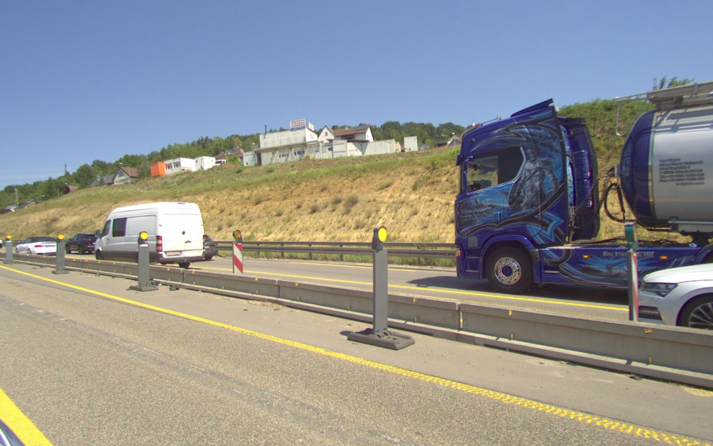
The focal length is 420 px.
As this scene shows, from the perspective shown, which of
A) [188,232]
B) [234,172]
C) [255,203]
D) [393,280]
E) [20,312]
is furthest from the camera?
[234,172]

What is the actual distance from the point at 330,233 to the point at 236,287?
52.7 feet

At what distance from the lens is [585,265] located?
334 inches

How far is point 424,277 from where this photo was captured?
500 inches

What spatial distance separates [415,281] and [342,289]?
2.37m

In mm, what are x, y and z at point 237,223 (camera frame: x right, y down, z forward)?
(-9670, 59, 33334)

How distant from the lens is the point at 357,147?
234 feet

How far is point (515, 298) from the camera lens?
877cm

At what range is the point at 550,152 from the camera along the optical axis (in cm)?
884

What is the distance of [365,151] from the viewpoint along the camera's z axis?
7131cm

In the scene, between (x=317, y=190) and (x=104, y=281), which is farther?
(x=317, y=190)

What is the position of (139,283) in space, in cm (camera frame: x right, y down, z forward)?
(-640, 173, 1194)

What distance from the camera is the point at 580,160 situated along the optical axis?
8.47m

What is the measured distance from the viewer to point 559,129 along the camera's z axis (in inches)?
345

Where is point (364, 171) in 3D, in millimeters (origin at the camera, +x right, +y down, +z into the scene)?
(568, -3771, 31852)

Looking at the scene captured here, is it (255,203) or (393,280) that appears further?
(255,203)

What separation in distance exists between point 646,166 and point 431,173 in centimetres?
1844

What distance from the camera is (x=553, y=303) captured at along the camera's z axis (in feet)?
26.3

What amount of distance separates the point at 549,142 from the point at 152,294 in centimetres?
958

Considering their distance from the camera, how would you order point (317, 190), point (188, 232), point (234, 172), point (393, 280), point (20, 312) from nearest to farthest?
1. point (20, 312)
2. point (393, 280)
3. point (188, 232)
4. point (317, 190)
5. point (234, 172)

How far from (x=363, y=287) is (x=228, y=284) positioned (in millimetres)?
3438

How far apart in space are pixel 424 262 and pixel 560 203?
296 inches

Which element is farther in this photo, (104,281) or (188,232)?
(188,232)
